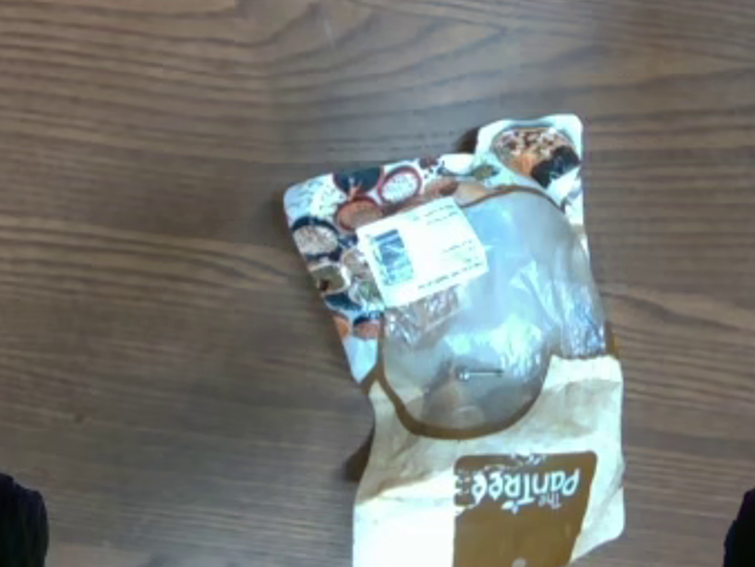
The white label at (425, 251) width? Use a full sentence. The width across the white label at (425, 251) works out to 0.047 meters.
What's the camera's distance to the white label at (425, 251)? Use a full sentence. The z-distance from the camera to the white label at (425, 251) is 0.317 meters.
